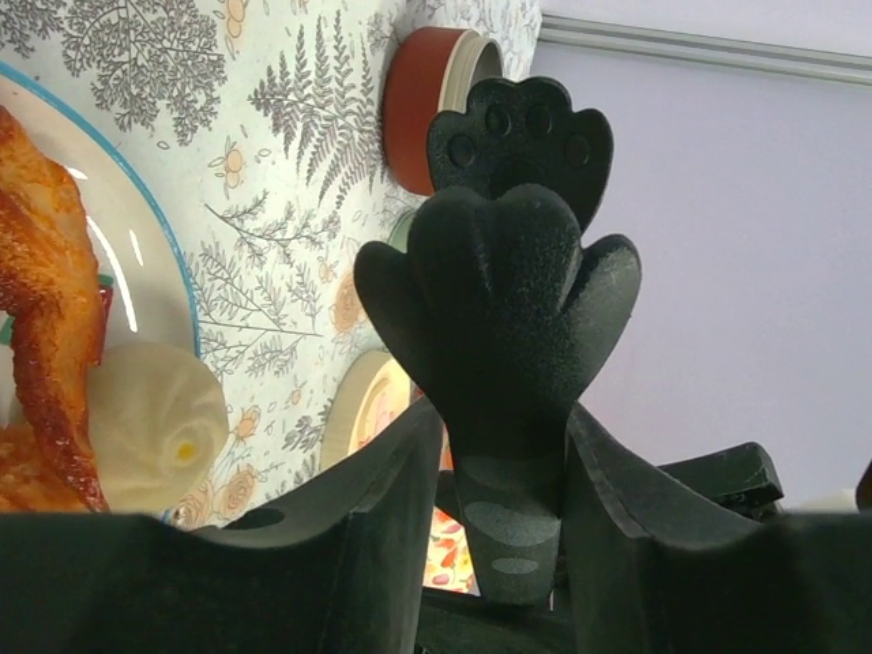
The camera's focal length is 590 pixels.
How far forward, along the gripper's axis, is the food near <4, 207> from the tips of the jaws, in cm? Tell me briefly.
The food near <4, 207>: 2.3 cm.
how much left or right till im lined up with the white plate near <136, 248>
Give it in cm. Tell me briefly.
Maybe 11.9 cm left.
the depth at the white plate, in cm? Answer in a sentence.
The white plate sits about 18.9 cm away.
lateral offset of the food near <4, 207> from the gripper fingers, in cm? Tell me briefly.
Should be 11.1 cm left.
